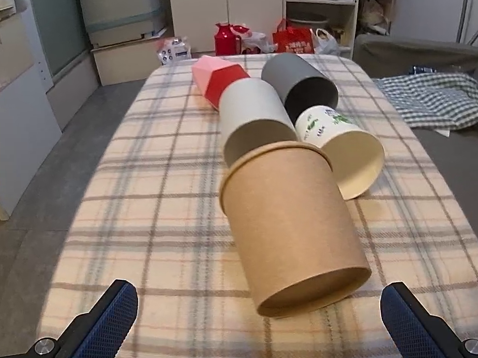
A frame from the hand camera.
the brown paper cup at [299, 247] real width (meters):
0.071
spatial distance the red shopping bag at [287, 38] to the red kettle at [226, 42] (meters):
0.393
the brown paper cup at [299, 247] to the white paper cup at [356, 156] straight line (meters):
0.129
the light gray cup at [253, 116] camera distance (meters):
0.248
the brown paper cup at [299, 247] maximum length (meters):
0.112
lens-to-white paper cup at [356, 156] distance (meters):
0.247
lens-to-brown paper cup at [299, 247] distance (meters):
0.152
